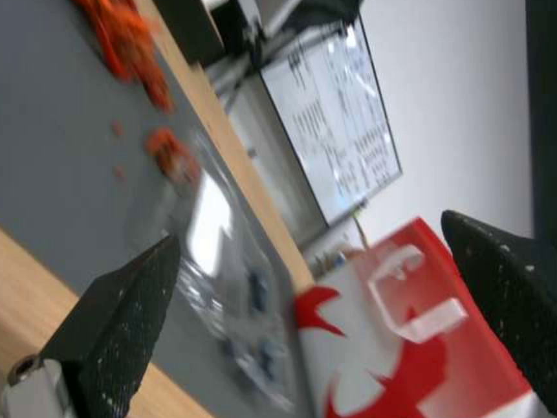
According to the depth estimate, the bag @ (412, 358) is 0.46 m from the camera.
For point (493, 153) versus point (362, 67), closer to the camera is point (362, 67).
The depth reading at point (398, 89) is 2.85 m.
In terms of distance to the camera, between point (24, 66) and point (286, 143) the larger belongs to point (286, 143).
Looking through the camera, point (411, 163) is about 3.20 m away.
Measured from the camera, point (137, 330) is 0.09 m away.
